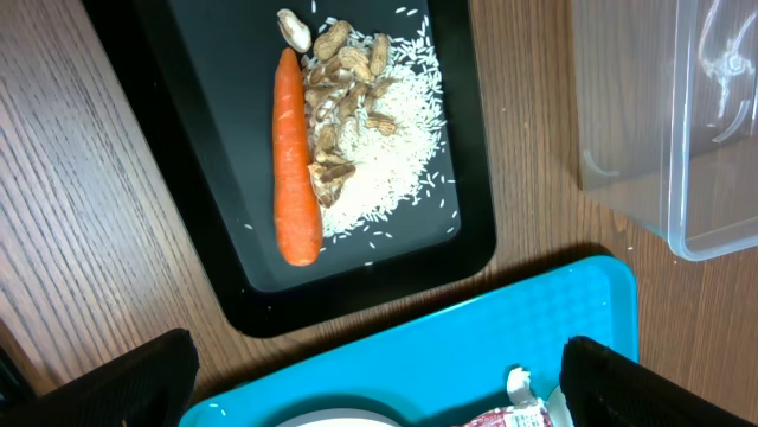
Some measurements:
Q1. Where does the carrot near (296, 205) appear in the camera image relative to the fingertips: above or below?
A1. above

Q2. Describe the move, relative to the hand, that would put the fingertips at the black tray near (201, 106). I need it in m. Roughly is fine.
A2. left by 0.11, up by 0.03, forward by 0.17

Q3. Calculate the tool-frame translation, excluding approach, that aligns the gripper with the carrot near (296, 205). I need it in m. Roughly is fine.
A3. left by 0.05, down by 0.03

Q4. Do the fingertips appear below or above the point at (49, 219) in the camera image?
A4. below

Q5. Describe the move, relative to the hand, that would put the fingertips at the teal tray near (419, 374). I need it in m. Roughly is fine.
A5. right by 0.04, down by 0.21, forward by 0.18

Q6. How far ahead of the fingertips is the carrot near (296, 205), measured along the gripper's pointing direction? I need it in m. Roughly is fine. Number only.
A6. 0.15

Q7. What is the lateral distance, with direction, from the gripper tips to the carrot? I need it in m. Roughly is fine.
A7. left by 0.05

